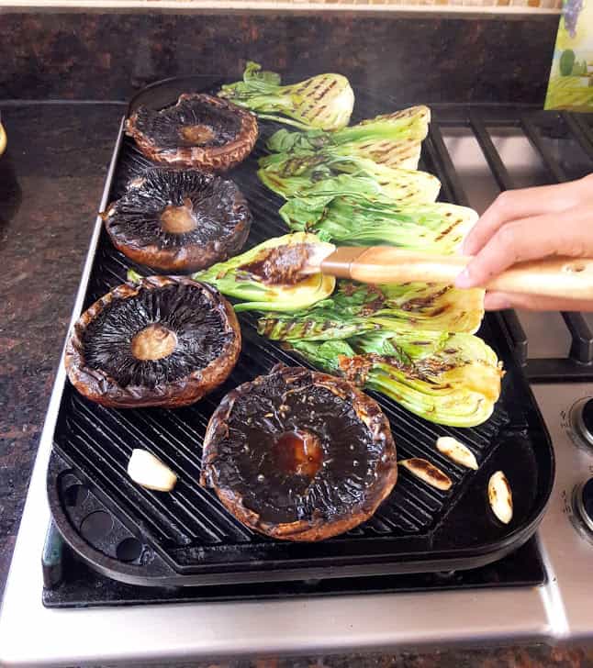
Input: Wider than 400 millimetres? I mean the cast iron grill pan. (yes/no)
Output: No.
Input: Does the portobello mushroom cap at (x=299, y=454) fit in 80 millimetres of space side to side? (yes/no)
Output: No.
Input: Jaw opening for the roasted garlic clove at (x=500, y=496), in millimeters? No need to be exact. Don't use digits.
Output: Thirteen millimetres.
